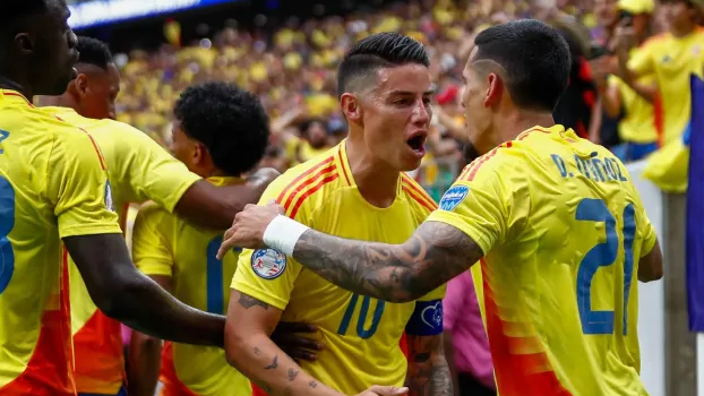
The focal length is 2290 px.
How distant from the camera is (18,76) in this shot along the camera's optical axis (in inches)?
261

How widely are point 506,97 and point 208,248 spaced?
7.47ft

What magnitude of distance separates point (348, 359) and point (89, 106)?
9.19 feet

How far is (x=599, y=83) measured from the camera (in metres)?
18.3

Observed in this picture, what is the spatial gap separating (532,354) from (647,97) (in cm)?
1213

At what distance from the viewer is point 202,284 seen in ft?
30.3

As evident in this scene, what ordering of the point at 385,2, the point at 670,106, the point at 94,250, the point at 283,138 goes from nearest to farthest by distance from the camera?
1. the point at 94,250
2. the point at 670,106
3. the point at 283,138
4. the point at 385,2

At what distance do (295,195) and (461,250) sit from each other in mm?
936

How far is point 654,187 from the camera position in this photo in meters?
14.4

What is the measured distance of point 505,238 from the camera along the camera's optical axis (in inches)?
259

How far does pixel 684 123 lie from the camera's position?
59.1ft

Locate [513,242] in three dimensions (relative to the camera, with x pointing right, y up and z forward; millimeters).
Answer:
(473, -131, 6726)

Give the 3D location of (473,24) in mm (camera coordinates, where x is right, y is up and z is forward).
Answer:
(2164, 3090, 40768)

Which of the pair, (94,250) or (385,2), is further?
(385,2)

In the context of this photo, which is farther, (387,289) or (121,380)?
(121,380)

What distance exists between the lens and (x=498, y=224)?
647 cm

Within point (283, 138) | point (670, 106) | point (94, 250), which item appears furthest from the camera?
point (283, 138)

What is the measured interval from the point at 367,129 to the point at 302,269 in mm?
582

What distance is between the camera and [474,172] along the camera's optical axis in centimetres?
662

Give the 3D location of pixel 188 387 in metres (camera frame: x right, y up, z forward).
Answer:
(-0.66, -0.77, 9.28)

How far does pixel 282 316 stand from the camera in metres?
7.24

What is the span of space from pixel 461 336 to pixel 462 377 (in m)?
0.25

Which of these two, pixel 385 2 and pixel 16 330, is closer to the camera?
pixel 16 330
